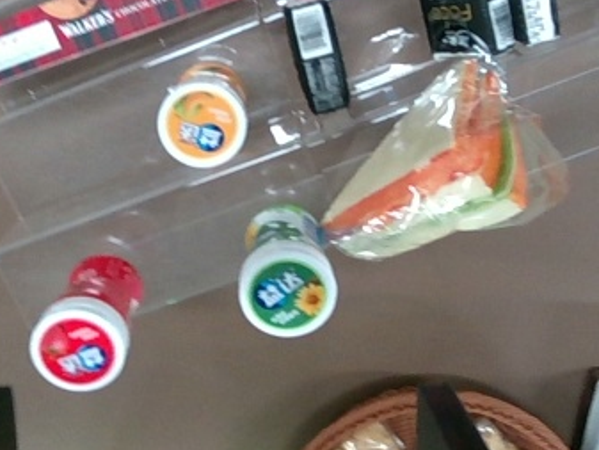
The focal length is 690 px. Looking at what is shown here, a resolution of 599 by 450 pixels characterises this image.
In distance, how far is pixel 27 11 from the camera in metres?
0.443

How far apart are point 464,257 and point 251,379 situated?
0.238m

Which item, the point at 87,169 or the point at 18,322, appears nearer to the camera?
the point at 87,169

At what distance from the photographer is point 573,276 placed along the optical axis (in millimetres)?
662

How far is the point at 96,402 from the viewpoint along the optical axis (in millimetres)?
691

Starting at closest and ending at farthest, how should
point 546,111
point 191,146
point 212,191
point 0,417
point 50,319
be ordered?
point 0,417 < point 50,319 < point 191,146 < point 212,191 < point 546,111

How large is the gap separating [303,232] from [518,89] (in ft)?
0.922

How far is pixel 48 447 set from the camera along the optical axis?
709 millimetres

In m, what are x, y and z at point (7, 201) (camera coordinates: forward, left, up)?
(0.610, 0.265, 0.021)

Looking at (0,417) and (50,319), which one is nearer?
(0,417)

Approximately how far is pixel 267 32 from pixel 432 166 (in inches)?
9.09

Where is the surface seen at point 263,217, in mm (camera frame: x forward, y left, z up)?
(451, 24, 5)

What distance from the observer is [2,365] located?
2.204 feet

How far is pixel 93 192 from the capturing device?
0.530m

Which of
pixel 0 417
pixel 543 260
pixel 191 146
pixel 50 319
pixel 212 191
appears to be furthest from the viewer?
pixel 543 260

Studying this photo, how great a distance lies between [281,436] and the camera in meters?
0.714

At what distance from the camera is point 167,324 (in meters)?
0.663

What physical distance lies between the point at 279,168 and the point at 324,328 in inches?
7.19

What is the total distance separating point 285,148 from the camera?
450 mm

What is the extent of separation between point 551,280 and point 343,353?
0.683 ft

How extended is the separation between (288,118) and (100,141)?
16.4cm

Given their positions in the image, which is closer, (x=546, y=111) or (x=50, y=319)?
(x=50, y=319)

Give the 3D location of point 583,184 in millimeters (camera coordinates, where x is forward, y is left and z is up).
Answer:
(628, -256, 38)
